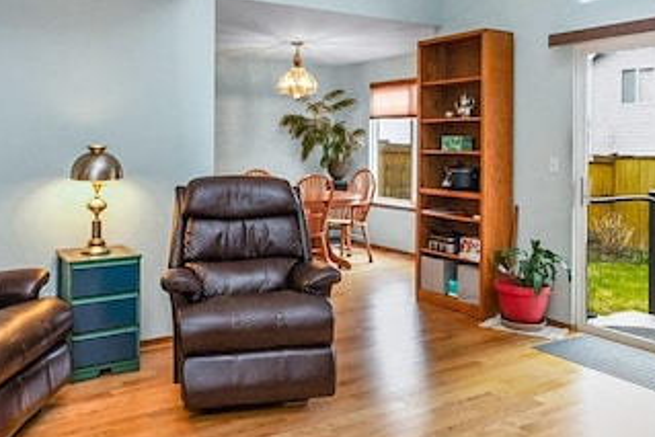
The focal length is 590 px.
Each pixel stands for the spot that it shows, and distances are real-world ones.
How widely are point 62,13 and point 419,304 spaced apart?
3.43 metres

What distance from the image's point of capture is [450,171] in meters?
4.96

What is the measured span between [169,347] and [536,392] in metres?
2.19

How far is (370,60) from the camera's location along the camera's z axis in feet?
23.5

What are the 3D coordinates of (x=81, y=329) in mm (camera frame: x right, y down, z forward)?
(-1361, 594, 3252)

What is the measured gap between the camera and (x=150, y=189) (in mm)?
3844

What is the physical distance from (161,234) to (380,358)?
5.29 ft

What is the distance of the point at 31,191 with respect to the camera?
3478 mm

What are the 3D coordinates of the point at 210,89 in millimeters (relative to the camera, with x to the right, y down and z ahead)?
(-813, -900, 3931)

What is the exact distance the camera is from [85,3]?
3.44 meters

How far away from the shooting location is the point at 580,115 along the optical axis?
165 inches

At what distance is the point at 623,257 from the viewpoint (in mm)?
4218

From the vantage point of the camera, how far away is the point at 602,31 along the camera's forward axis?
3837 millimetres

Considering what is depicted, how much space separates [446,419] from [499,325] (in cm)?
163

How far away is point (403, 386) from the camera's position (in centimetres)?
333

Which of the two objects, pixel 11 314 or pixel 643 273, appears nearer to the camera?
pixel 11 314

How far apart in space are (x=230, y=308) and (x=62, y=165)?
1.55 metres

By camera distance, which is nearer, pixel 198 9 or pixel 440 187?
pixel 198 9

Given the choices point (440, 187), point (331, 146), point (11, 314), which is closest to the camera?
point (11, 314)

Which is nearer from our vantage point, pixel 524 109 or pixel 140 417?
pixel 140 417

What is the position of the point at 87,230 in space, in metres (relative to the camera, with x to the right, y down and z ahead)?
(-1.54, 0.07, 3.69)

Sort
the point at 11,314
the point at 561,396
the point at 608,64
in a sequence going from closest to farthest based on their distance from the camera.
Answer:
the point at 11,314 < the point at 561,396 < the point at 608,64

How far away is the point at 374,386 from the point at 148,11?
2.67 m
